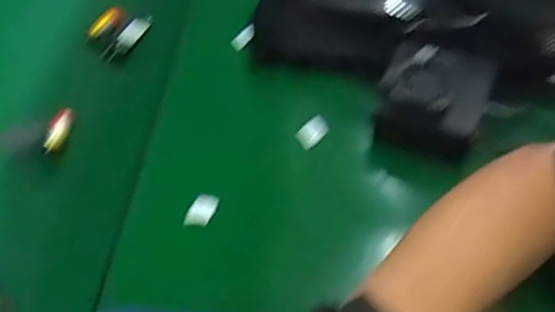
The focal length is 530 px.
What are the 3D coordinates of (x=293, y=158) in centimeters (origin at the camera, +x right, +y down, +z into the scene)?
(1.4, 0.3, 47.2)

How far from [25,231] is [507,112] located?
0.658 meters

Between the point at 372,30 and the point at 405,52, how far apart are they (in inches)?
1.66

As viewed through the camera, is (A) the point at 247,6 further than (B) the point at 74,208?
No

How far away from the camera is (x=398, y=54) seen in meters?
0.421

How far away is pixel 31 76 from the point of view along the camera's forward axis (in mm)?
805

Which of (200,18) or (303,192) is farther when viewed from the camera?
(200,18)

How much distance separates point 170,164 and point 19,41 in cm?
46.3

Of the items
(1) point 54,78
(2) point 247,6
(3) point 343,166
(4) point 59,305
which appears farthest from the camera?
(1) point 54,78

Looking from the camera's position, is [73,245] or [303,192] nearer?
[303,192]

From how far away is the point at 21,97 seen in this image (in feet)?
2.635

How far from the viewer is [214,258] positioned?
0.476 m

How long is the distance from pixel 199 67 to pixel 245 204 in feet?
0.431

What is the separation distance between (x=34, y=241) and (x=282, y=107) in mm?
480

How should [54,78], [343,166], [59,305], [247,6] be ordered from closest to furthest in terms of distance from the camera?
[343,166] → [247,6] → [59,305] → [54,78]

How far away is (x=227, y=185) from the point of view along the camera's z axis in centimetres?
48.4

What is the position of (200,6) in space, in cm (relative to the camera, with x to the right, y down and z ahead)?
(-8.5, -16.5, 58.4)

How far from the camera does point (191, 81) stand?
48.0 centimetres

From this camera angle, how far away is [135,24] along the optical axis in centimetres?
53.5

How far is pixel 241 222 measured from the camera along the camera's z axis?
1.572 feet

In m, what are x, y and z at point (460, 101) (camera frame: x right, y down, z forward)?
(0.137, -0.041, 0.391)

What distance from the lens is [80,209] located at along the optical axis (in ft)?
2.584

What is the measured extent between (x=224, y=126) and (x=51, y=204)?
0.424 metres
